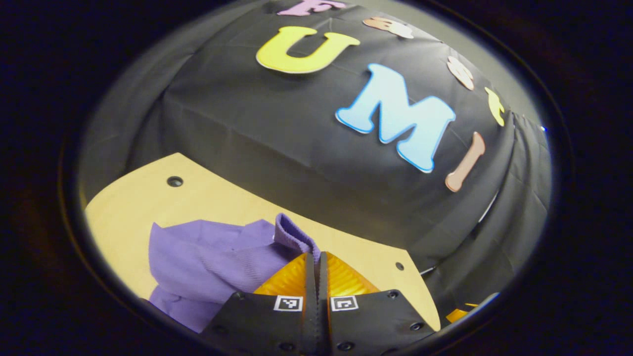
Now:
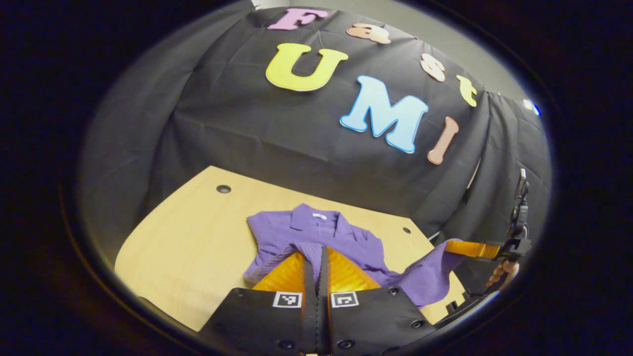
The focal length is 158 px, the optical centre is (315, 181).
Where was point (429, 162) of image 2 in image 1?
[445, 188]
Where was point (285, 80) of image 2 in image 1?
[276, 60]
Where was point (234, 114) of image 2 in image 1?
[214, 98]
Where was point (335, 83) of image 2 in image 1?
[338, 70]
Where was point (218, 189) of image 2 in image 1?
[170, 180]
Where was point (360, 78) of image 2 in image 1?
[371, 66]
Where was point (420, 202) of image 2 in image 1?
[423, 234]
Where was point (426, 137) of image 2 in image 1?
[448, 154]
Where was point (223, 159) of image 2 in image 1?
[193, 149]
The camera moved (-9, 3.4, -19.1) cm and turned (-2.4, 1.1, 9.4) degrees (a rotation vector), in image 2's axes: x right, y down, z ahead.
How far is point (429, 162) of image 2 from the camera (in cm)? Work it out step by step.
Match in image 1: (445, 188)
Lens distortion: too large to triangulate
Estimated depth ≈ 71.3 cm
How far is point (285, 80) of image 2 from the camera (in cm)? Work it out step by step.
Match in image 1: (276, 60)
Lens distortion: too large to triangulate
Estimated depth ≈ 57.4 cm
